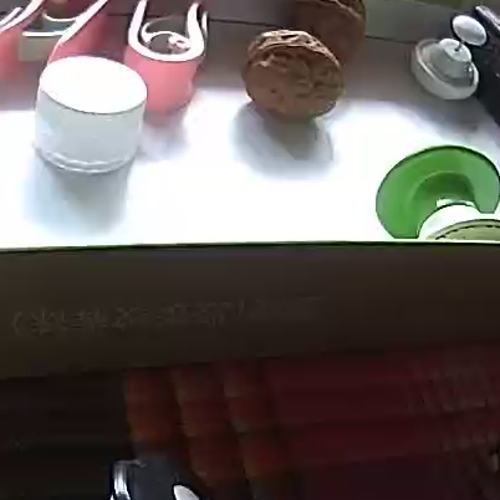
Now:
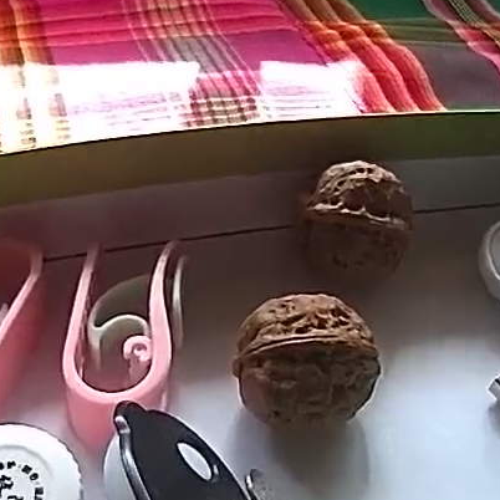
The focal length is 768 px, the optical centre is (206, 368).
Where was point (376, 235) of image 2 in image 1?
[342, 16]
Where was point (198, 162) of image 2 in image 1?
out of view
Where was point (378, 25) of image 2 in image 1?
out of view
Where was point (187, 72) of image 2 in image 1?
out of view
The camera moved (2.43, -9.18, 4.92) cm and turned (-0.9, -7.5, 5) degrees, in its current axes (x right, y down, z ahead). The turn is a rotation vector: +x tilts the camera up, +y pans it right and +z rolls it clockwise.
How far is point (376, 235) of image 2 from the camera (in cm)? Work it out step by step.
Same point in image 1: (342, 16)
Lens distortion: too large to triangulate
Depth by eye ≈ 17.1 cm
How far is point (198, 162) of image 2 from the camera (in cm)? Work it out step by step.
Same point in image 1: out of view, so can't triangulate
Depth by eye ≈ 17.4 cm
